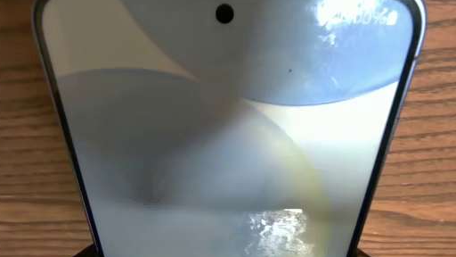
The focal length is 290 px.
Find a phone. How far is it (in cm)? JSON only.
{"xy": [230, 95], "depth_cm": 6.1}
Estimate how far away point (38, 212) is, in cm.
13.0
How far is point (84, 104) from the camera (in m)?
0.06
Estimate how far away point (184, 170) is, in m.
0.07
